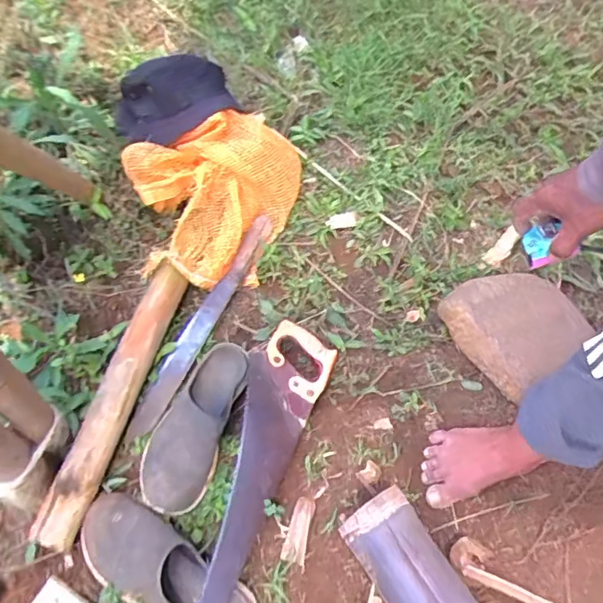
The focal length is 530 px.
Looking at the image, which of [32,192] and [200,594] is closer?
[200,594]

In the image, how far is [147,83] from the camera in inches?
38.17

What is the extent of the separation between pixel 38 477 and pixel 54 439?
0.170 feet

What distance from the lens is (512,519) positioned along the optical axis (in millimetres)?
804

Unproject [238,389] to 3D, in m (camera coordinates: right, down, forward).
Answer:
(-0.101, 0.140, 0.855)

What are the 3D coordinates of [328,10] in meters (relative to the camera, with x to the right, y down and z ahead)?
(0.067, -0.737, 1.351)

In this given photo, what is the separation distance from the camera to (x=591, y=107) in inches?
47.17

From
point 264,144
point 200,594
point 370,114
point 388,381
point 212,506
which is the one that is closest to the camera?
point 200,594

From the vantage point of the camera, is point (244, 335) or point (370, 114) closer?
point (244, 335)

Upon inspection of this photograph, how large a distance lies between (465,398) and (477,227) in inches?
13.68

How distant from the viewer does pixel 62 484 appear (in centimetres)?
73.0

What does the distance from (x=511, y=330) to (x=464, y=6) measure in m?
0.949

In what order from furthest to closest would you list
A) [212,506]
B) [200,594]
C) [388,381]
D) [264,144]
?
[264,144] > [388,381] > [212,506] > [200,594]

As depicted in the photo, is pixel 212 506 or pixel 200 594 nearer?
pixel 200 594

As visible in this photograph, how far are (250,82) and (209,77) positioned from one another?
0.177 m

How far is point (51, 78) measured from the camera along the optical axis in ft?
3.260

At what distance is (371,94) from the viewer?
47.41 inches

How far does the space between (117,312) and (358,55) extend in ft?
2.598

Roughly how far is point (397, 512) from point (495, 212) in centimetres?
62.1

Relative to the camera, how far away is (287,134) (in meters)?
1.113

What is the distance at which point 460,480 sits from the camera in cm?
79.8

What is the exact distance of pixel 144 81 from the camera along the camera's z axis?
3.219 ft

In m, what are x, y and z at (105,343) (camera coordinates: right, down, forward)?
(-0.311, 0.066, 0.847)
